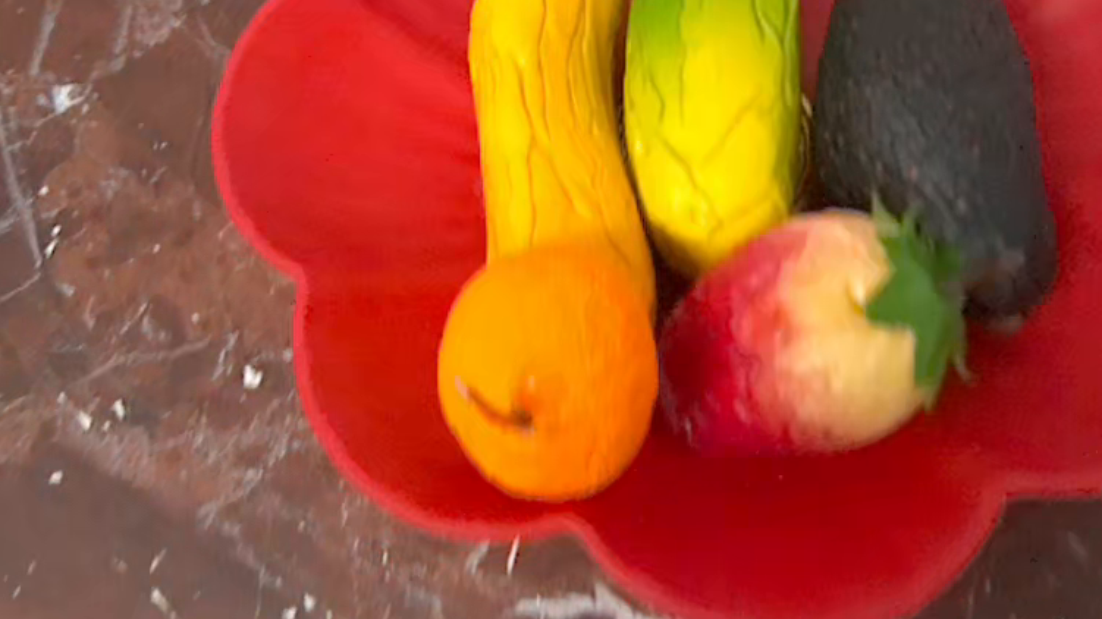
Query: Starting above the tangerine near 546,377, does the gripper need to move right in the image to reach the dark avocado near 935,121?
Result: yes
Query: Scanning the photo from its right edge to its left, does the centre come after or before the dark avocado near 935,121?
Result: after
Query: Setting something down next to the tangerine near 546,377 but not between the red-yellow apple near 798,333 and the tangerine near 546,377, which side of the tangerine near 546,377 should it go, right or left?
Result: left
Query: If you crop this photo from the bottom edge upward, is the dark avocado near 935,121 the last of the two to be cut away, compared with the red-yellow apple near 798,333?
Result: yes
